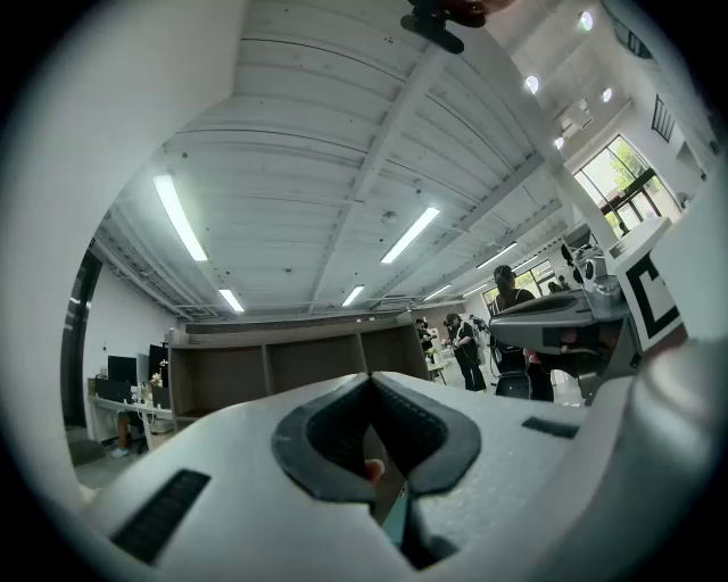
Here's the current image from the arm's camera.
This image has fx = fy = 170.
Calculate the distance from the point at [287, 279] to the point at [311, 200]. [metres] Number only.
1.88

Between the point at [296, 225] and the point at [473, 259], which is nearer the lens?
point at [296, 225]

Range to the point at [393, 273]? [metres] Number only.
4.11

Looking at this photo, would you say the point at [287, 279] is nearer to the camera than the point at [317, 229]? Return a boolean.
false

